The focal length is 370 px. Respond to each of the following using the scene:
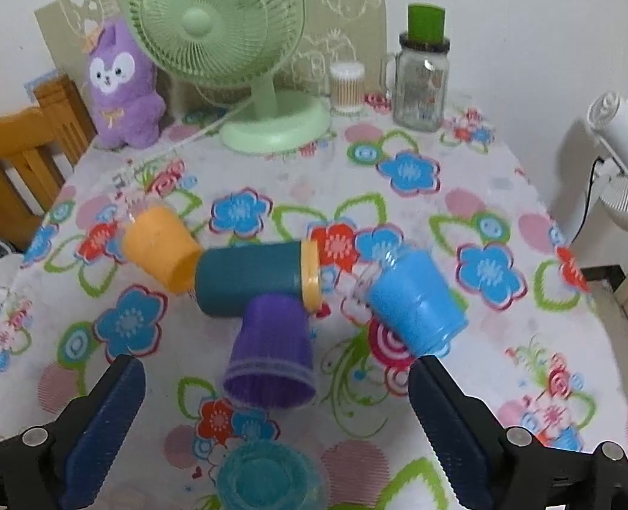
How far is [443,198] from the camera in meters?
0.426

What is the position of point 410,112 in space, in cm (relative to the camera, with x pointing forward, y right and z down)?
(49.9, 14.5, -20.7)

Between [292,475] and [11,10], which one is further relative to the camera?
[11,10]

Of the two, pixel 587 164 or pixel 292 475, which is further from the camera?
pixel 587 164

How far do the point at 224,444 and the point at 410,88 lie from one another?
1.592 feet

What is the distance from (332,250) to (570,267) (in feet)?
0.911

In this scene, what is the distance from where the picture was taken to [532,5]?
463 mm

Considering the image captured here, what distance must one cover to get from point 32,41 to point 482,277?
0.804 metres

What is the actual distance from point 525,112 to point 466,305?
1.794 ft

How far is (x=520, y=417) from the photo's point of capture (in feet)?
0.839

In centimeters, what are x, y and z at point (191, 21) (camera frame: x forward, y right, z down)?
(31.6, -12.2, -24.6)

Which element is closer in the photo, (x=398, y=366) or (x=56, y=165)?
(x=398, y=366)

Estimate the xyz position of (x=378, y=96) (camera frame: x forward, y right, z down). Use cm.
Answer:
(60.3, 11.8, -27.8)

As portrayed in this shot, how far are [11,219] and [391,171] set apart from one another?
3.044 ft

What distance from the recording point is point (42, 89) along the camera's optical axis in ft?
1.581

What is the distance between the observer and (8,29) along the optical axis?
409mm

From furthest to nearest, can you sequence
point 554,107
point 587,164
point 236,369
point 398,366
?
point 587,164 > point 554,107 > point 398,366 > point 236,369

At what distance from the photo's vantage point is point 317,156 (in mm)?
490

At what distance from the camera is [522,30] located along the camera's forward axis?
0.505m

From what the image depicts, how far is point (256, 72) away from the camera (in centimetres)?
39.4

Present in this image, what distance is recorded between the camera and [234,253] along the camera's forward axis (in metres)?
0.320

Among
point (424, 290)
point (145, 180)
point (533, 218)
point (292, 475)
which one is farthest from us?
point (145, 180)

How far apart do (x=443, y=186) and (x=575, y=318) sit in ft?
0.739
